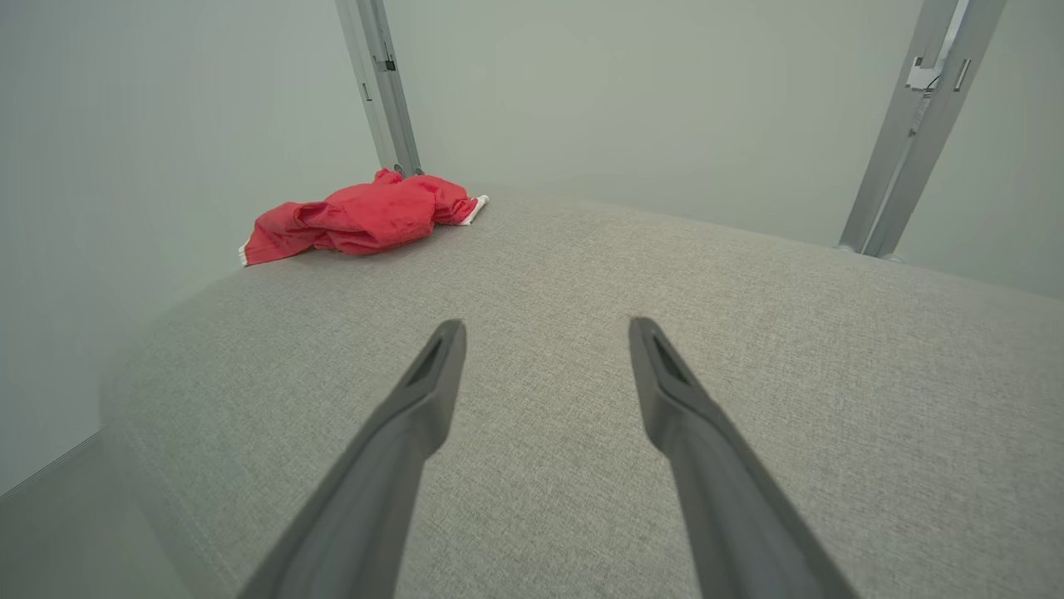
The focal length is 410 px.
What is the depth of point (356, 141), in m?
0.917
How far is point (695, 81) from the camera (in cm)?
64.5
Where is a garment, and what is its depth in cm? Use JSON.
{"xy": [357, 220], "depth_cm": 39.3}
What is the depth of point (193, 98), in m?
0.647
